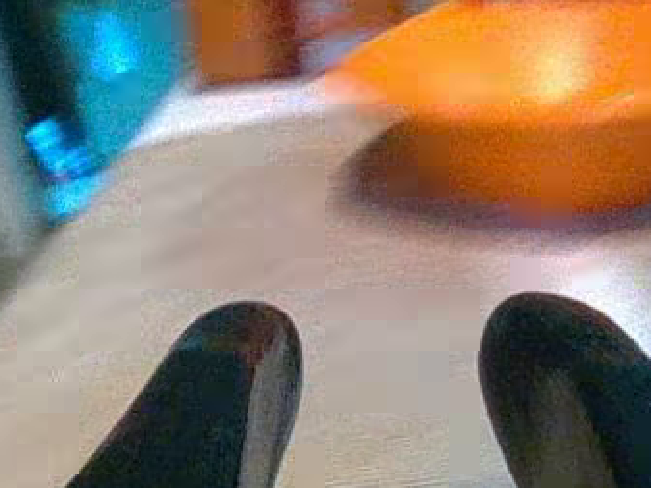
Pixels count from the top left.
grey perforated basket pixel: grey perforated basket not visible
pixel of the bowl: x=574, y=85
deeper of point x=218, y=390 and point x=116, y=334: point x=116, y=334
